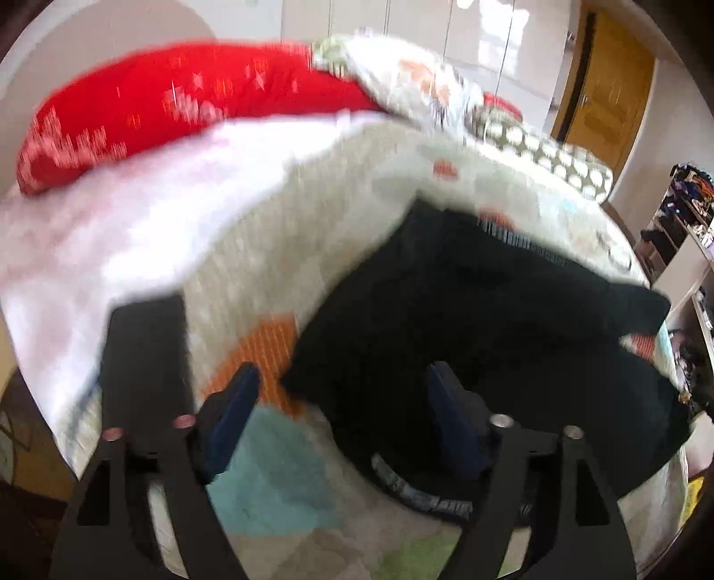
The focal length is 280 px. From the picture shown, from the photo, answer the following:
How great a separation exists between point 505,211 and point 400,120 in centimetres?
38.2

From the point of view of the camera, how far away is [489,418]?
0.070m

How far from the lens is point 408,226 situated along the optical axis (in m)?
0.271

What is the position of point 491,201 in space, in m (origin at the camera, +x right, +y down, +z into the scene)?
(0.222, -0.135, 0.356)

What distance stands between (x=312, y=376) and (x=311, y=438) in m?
0.040

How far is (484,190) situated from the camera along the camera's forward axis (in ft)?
1.222

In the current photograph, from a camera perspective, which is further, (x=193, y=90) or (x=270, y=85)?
(x=270, y=85)

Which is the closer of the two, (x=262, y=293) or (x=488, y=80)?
(x=262, y=293)

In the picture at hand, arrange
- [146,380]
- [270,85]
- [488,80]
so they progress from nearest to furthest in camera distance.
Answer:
[146,380] → [270,85] → [488,80]

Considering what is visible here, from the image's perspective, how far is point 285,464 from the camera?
0.452 feet

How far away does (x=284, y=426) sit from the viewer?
15.3cm

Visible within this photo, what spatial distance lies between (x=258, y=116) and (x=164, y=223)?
1.180 ft

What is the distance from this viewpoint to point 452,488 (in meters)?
0.115

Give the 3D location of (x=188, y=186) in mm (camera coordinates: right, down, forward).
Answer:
(-229, -155, 338)

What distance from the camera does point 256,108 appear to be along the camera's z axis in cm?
46.6

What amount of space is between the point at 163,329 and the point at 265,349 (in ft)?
0.288

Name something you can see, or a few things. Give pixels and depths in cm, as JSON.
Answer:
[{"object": "patterned bedspread", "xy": [277, 481], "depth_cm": 13.0}, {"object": "black pants", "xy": [512, 321], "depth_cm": 19.6}]

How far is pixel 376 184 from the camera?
0.348 metres
